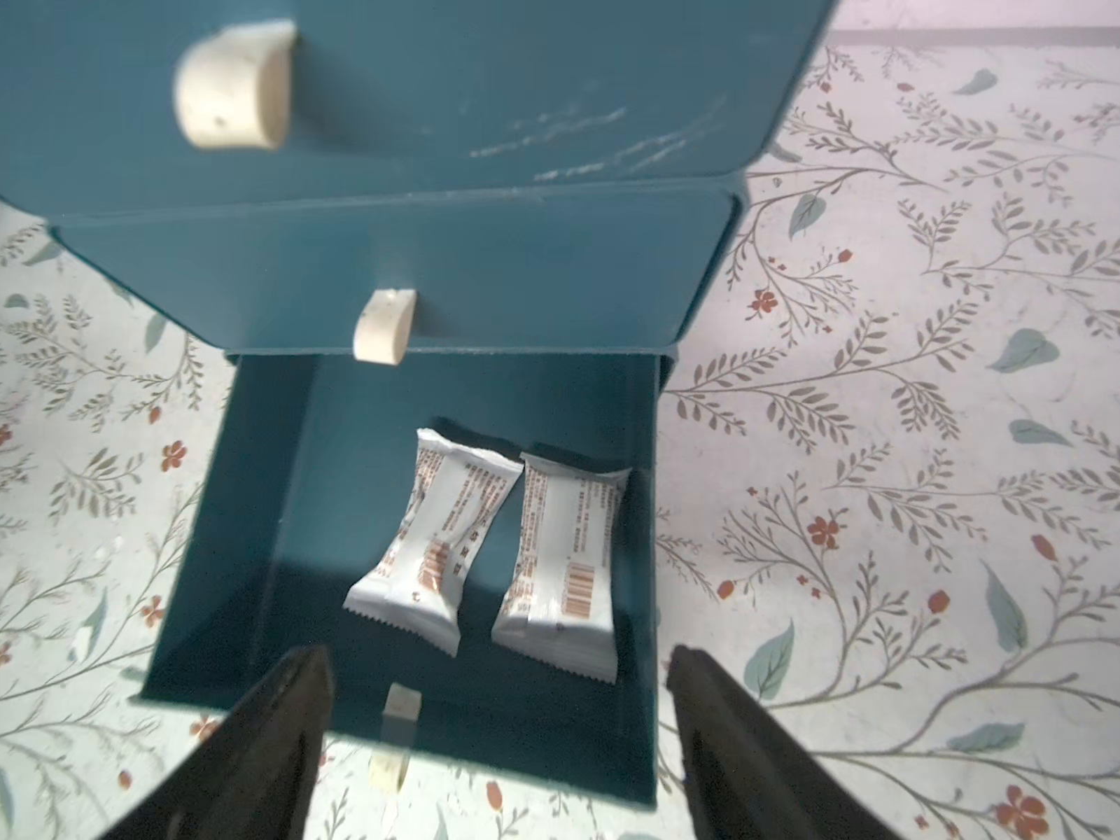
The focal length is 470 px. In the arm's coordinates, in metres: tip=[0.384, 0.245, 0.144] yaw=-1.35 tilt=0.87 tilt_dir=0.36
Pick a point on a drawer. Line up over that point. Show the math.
Drawer: pixel (313, 459)
Going straight down, the gripper lands at: (543, 648)
Gap right in the picture ≈ -0.125 m
Gap up in the picture ≈ 0.086 m
Picture right, in the arm's axes = (cos(yaw), sin(yaw)) = (cos(-1.35), sin(-1.35)) = (0.219, -0.976)
Picture up, in the arm's axes = (-sin(yaw), cos(yaw)) = (0.976, 0.219)
Move = gap right · picture right + gap up · picture up = -0.125 · (0.219, -0.976) + 0.086 · (0.976, 0.219) = (0.057, 0.141) m
New position = tip + move = (0.384, 0.245) + (0.057, 0.141) = (0.441, 0.386) m
Distance to move = √(0.057² + 0.141²) = 0.152 m
Lined up before the move (within 0.02 m)? 0.152 ≥ 0.02, so no
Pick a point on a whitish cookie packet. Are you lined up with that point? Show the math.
Whitish cookie packet: pixel (407, 593)
Going straight down, the gripper lands at: (543, 648)
Gap right in the picture ≈ -0.065 m
Gap up in the picture ≈ 0.022 m
Picture right, in the arm's axes = (cos(yaw), sin(yaw)) = (cos(-1.35), sin(-1.35)) = (0.219, -0.976)
Picture up, in the arm's axes = (-sin(yaw), cos(yaw)) = (0.976, 0.219)
Move = gap right · picture right + gap up · picture up = -0.065 · (0.219, -0.976) + 0.022 · (0.976, 0.219) = (0.007, 0.068) m
New position = tip + move = (0.384, 0.245) + (0.007, 0.068) = (0.391, 0.313) m
Distance to move = √(0.007² + 0.068²) = 0.068 m
Lined up (within 0.02 m)? 0.068 ≥ 0.02, so no
